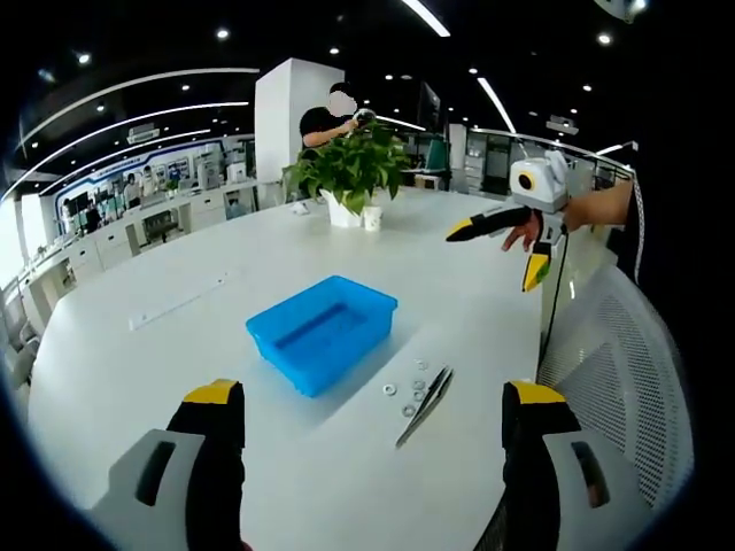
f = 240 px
farther from camera (the container near <323, 327> vs the surface at <270, 231>): The surface at <270, 231>
the surface at <467, 352> to the container near <323, 327> dist: 8.1 inches
farther one between the surface at <432, 103> and the surface at <496, 449>: The surface at <432, 103>
the surface at <467, 352> compared to the surface at <249, 256>, nearer: The surface at <467, 352>
